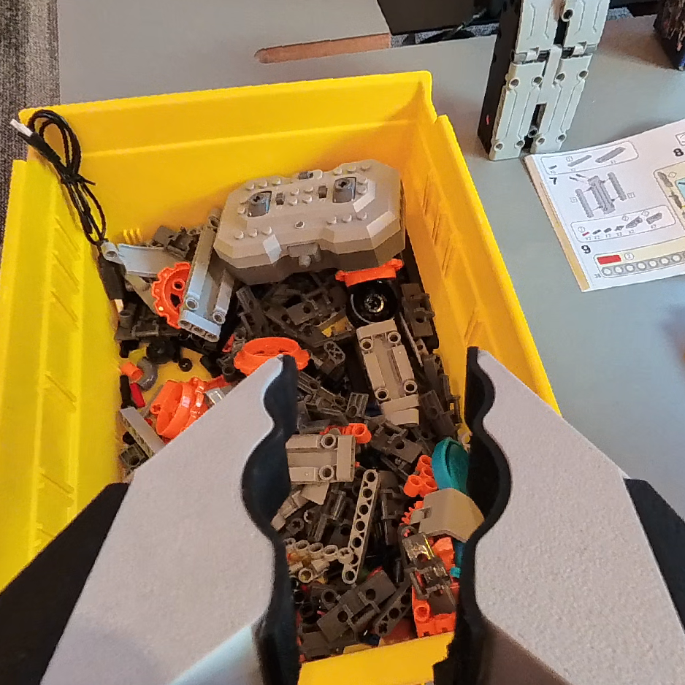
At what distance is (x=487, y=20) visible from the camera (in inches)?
21.53

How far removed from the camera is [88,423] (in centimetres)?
29.3

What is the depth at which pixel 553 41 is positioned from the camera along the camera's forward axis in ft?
1.261

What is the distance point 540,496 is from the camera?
0.281ft

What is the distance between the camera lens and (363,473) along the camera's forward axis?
296 millimetres

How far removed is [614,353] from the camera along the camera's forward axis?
35.3 cm

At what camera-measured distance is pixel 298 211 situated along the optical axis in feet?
1.076
